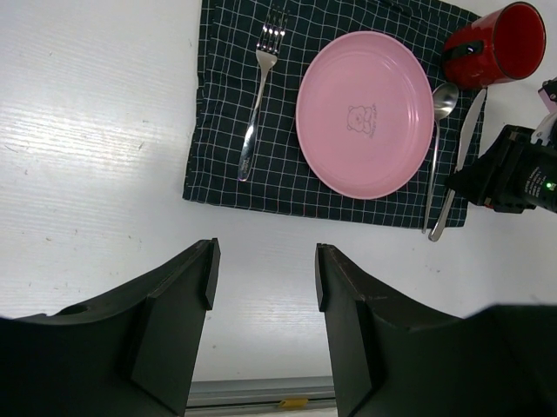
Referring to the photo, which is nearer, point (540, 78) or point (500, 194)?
point (500, 194)

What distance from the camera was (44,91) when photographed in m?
0.32

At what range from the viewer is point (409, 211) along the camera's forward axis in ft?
1.55

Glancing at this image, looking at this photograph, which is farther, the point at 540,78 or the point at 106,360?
the point at 540,78

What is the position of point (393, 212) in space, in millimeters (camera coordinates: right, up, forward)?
(156, -1, 461)

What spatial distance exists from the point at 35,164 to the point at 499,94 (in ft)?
2.01

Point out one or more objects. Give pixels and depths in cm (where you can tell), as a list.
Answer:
- checked placemat [218,104]: 36.9 cm
- pink plate [364,113]: 42.9 cm
- fork [267,61]: 38.2 cm
- red mug [496,43]
- spoon [438,130]: 46.9 cm

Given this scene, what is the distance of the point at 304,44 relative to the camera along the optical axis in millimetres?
394

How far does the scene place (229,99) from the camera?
37.2cm

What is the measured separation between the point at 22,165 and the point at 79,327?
0.35m

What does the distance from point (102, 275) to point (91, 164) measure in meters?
0.12

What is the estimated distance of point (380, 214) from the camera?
0.45 m

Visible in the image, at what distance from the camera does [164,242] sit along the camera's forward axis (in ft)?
1.24

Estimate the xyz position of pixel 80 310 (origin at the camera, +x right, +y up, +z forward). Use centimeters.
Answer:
(-4.4, -2.2, 7.5)

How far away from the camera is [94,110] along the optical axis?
33.9 cm

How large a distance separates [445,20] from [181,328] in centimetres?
52.5

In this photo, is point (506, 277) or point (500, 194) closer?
point (500, 194)

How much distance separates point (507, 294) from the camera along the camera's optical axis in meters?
0.58
